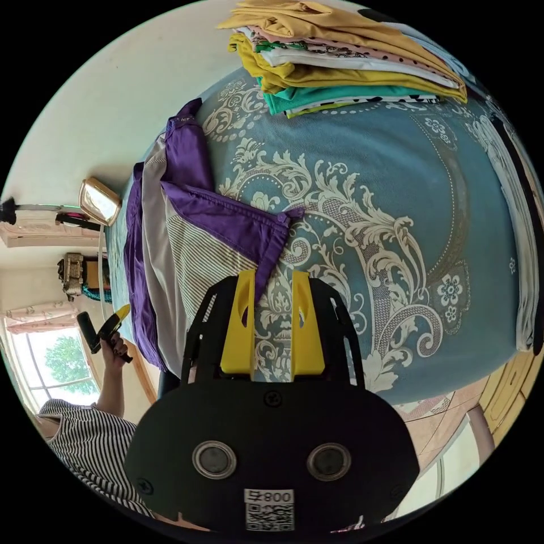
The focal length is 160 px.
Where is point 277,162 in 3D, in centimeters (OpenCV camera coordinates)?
(1.0, -15.8, 18.9)

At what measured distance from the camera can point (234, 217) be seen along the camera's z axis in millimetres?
215

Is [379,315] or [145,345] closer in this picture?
[379,315]

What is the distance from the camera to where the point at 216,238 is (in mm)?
226

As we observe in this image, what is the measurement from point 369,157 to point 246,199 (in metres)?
0.174

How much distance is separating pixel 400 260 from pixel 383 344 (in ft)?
0.296

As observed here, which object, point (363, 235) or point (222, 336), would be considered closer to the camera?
point (222, 336)

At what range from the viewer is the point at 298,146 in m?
0.173

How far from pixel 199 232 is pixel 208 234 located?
2.5 centimetres

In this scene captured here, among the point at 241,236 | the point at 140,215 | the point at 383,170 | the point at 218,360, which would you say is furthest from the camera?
the point at 140,215

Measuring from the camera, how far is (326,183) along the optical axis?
0.532 feet

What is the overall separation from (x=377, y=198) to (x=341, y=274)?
9.4cm

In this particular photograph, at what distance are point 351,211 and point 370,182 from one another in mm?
44

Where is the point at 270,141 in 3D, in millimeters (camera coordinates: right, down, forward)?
(-1, -206, 192)

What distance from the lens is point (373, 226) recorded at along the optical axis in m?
0.143

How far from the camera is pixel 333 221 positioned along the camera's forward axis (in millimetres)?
162

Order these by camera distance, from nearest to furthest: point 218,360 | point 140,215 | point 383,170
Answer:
point 218,360
point 383,170
point 140,215

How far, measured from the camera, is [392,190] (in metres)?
0.128

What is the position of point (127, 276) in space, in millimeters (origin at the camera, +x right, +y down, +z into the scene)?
(-565, 2, 475)

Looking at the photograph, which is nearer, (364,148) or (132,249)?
(364,148)

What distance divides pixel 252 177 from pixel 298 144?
0.082 meters

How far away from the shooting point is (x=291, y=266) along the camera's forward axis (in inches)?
7.38

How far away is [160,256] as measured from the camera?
0.301 meters
